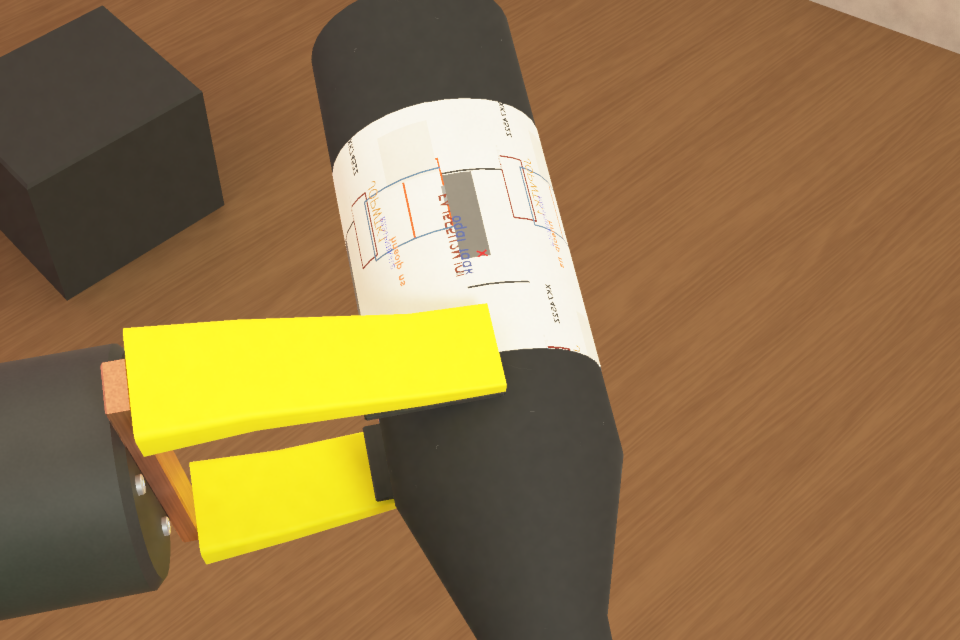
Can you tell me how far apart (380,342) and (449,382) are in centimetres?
1.9

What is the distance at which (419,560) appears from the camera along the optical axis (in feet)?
5.356

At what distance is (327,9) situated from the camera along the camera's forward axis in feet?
7.394

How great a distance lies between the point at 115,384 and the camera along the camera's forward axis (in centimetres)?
30.1

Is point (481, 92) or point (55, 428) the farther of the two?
point (481, 92)

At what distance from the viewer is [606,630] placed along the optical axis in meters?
0.323

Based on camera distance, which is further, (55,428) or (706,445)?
(706,445)

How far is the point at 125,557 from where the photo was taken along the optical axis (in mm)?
320

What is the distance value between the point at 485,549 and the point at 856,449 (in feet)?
4.940

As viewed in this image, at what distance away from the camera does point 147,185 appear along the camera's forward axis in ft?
6.020

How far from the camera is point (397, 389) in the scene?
31.3cm

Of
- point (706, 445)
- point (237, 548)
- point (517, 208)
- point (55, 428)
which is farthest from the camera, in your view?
point (706, 445)

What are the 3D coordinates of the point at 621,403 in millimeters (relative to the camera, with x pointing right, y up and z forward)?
(186, -110, 1778)

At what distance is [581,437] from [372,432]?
0.080m

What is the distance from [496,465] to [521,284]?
48 mm

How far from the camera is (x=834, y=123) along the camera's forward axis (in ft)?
6.916

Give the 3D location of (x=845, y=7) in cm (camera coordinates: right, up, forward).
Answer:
(61.2, 52.4, 226.3)

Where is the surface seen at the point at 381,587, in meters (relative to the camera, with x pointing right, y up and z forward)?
(-0.117, -0.319, 1.610)

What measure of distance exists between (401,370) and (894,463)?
1.525m

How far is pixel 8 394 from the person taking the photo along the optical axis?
32.2cm

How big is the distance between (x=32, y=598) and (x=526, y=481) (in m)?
0.122

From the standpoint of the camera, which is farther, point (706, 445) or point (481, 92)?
point (706, 445)

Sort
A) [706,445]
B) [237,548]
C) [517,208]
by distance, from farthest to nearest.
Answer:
[706,445] → [237,548] → [517,208]
